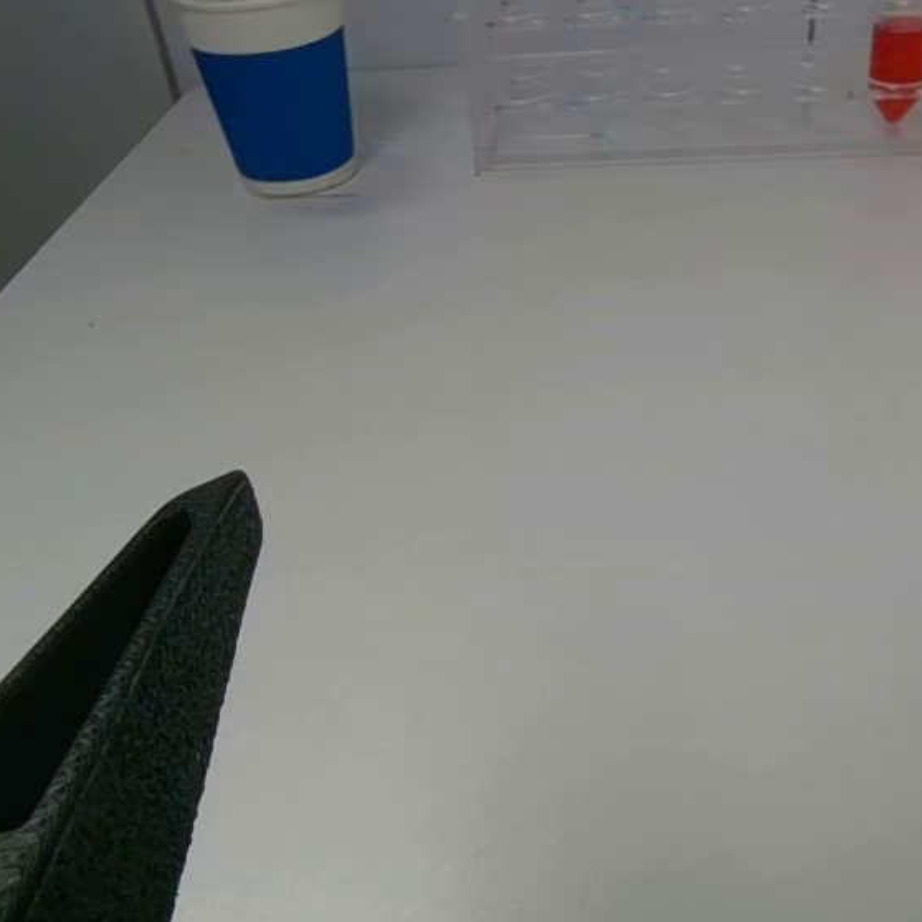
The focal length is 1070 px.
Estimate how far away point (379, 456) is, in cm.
35.8
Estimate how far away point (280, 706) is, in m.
0.277
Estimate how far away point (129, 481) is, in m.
0.355
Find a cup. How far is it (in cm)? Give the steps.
Location: (260, 22)
Edges: (205, 84), (347, 71)
Size in pixels = √((347 - 205)² + (84 - 71)²) = 143 px
Actual size ≈ 6.6 cm
Distance = focal length · actual size / size in pixels = 1070 · 6.6 / 143 = 49.4 cm
